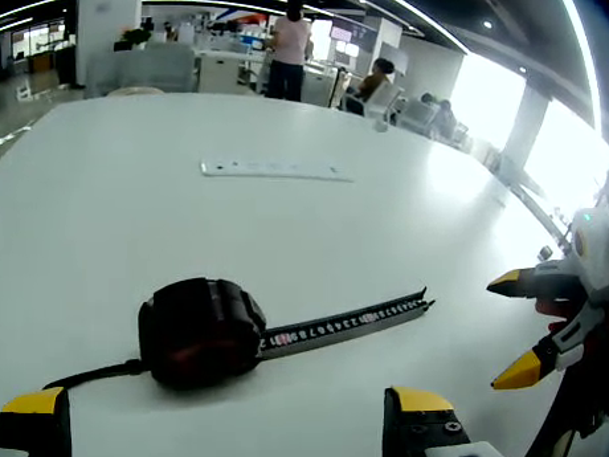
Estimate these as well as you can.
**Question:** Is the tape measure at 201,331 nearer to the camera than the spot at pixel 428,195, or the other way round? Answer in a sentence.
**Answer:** The tape measure at 201,331 is the nearer one.

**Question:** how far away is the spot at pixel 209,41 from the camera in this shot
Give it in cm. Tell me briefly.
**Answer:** About 418.8 centimetres from the camera.

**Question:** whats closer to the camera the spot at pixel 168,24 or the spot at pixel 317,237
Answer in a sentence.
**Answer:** It looks like the spot at pixel 317,237 is nearer.

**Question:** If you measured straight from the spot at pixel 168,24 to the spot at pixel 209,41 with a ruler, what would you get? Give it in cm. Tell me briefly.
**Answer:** About 131.4 centimetres.

